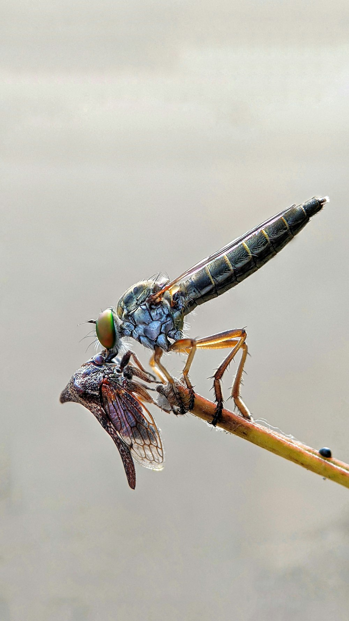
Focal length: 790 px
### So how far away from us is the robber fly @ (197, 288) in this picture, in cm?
around 4.6 cm

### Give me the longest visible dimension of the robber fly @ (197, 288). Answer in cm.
around 1.5 cm

